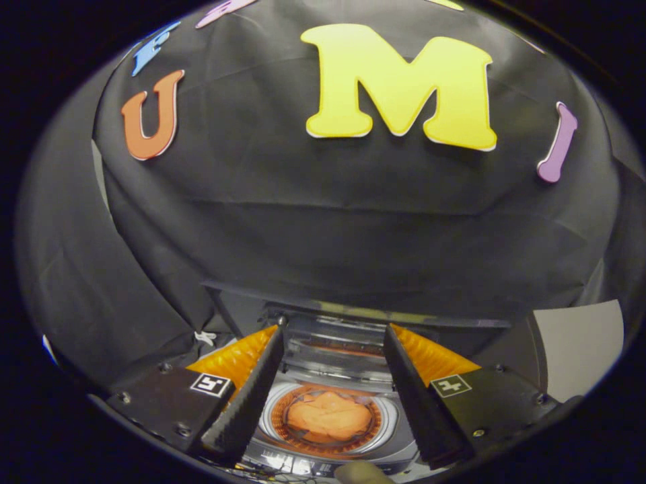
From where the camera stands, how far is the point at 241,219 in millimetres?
533

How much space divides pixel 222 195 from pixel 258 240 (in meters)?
0.169

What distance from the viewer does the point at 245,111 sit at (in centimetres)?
34.0

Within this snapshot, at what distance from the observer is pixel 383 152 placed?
36.1 centimetres

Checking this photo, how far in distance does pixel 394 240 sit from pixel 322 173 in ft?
0.809

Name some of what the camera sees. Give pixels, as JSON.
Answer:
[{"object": "washing machine", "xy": [333, 448]}, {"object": "pale panel", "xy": [579, 342]}, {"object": "orange garment", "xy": [328, 415]}]

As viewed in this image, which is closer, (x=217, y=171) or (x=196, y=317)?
(x=217, y=171)

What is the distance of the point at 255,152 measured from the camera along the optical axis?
40.5 centimetres

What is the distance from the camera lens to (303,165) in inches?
16.12

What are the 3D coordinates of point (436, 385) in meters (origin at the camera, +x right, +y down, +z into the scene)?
(0.045, 0.068, 0.060)

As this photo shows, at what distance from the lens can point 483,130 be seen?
0.268m

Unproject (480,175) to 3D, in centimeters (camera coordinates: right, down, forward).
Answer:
(32.5, -16.2, 34.4)

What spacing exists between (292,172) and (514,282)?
785 millimetres

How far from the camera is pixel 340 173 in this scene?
408 millimetres

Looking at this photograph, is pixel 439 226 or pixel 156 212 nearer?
pixel 439 226

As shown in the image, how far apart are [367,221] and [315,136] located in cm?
23.7

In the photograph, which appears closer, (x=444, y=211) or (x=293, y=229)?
(x=444, y=211)

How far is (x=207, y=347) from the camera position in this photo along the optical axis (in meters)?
0.905
